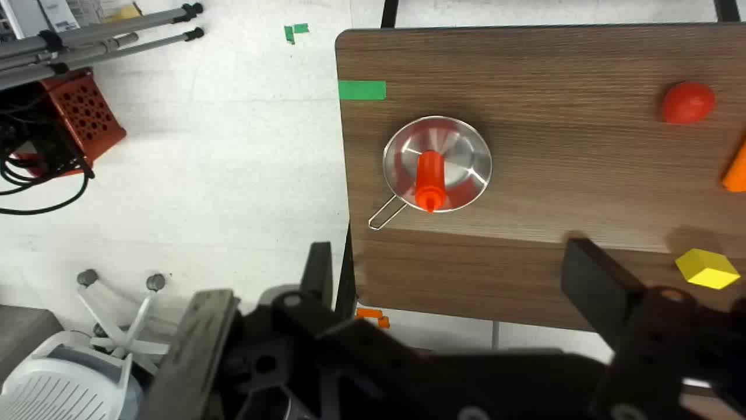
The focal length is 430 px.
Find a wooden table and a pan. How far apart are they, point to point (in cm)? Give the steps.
Wooden table: pixel (542, 192), depth ≈ 56.3 cm
Pan: pixel (463, 154), depth ≈ 54.8 cm
Gap across the image ≈ 11.7 cm
Depth gap = 56.3 − 54.8 = 1.5 cm
Distance = √(gap across the image² + depth gap²) = √(11.7² + 1.5²) = 11.8 cm
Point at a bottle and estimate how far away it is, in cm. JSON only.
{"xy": [430, 178], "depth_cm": 50.1}
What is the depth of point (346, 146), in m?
0.579
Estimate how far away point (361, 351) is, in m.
0.087
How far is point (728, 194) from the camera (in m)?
0.515
